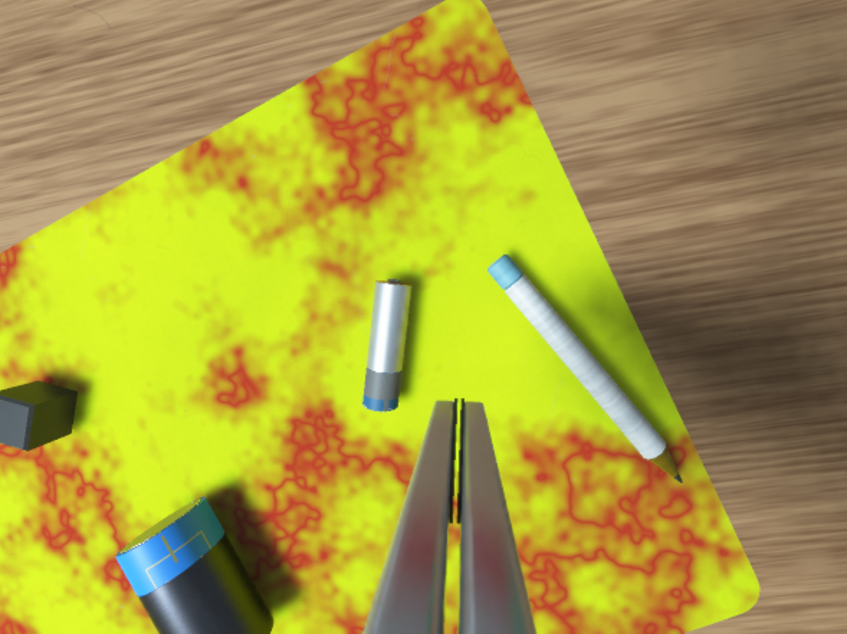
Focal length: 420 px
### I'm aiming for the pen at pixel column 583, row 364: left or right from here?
Right.

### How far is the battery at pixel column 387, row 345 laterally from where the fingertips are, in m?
Left by 0.029 meters.

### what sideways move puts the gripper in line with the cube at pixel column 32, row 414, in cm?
Left by 17.5 centimeters.

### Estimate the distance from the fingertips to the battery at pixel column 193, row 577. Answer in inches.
5.7 inches.

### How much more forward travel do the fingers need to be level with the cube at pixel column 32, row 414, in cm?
4.4 centimeters.

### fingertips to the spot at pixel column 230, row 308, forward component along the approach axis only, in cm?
7.8 centimeters.

